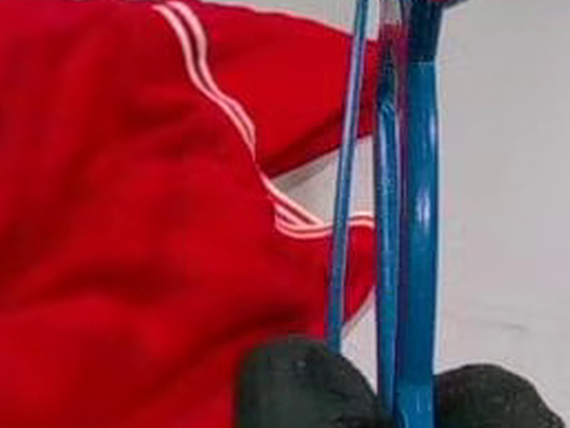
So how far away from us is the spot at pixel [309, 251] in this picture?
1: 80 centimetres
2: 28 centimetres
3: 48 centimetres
2
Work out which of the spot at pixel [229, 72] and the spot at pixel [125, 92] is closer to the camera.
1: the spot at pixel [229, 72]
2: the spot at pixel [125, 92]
2
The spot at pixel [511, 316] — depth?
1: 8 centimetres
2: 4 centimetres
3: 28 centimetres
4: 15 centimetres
3
